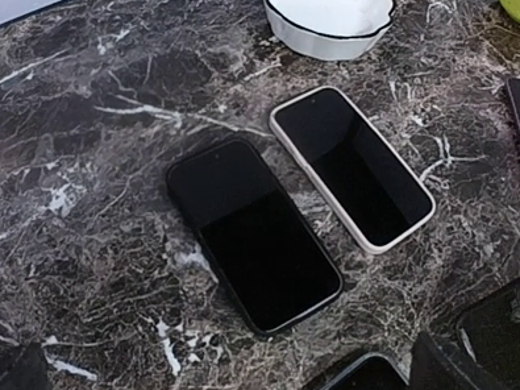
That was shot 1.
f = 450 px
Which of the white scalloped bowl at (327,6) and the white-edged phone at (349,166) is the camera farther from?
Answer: Farther: the white scalloped bowl
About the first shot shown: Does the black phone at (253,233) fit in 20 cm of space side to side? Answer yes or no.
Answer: yes
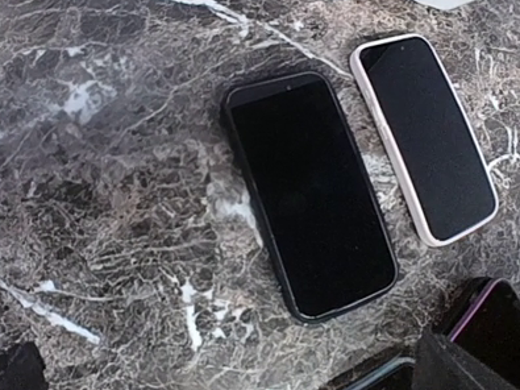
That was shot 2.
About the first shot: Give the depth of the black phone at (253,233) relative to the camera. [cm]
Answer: 31.8 cm.
